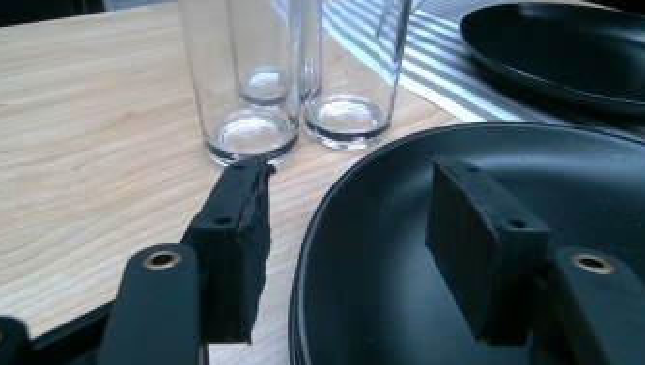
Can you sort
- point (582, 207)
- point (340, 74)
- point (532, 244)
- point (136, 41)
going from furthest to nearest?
point (136, 41) > point (340, 74) > point (582, 207) > point (532, 244)

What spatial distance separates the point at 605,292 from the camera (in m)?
0.06

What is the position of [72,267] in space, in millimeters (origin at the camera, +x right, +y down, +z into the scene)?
(-111, 38, 183)

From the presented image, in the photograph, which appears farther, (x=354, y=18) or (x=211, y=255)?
(x=354, y=18)

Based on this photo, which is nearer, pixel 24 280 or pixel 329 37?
pixel 24 280

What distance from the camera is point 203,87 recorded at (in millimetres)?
212

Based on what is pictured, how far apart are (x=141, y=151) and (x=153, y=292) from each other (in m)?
0.21

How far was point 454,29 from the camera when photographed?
430mm

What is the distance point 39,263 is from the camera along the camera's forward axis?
0.18 meters

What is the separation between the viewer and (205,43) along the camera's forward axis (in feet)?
0.63

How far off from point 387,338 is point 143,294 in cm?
10.3

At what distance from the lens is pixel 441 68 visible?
354 mm

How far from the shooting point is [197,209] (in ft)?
0.70

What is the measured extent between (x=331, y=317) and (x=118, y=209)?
0.14 meters

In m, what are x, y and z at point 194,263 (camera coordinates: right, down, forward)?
(-0.021, 0.013, 0.068)

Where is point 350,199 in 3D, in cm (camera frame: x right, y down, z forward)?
(1.1, 0.7, 17.4)

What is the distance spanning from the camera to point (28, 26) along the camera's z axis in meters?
0.41

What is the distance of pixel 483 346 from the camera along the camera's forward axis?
152mm

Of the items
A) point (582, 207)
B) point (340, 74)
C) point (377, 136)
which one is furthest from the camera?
point (377, 136)

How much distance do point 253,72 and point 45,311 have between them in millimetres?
136

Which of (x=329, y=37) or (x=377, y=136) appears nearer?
(x=329, y=37)

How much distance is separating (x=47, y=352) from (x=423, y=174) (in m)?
0.17

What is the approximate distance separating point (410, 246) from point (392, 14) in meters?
0.12
